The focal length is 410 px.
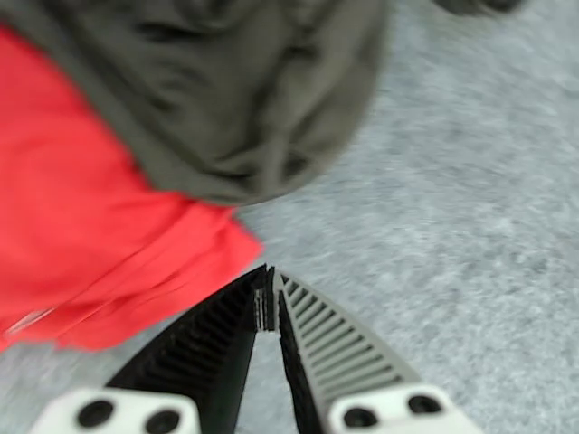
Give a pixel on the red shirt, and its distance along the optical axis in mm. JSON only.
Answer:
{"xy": [90, 226], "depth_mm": 151}

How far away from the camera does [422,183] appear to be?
0.560ft

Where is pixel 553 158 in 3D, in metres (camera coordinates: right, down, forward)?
(0.107, -0.024, 0.167)

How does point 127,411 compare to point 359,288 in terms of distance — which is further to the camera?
point 359,288

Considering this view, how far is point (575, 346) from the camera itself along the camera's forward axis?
0.185 metres

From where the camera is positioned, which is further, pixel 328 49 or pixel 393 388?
pixel 328 49

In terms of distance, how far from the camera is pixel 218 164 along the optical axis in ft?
0.494

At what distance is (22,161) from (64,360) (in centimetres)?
10.5

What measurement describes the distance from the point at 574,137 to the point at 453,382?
11.8 centimetres

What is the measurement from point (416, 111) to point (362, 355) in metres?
0.110

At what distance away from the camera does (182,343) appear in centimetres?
9.4

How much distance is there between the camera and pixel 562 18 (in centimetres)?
15.5

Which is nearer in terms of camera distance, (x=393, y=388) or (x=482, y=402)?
(x=393, y=388)

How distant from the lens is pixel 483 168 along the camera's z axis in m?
0.168

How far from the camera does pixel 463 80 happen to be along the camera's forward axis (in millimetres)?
161

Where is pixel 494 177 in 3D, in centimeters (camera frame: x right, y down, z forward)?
(8.4, -1.7, 16.9)

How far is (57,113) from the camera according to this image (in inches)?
5.54

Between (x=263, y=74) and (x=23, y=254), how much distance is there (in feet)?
0.346
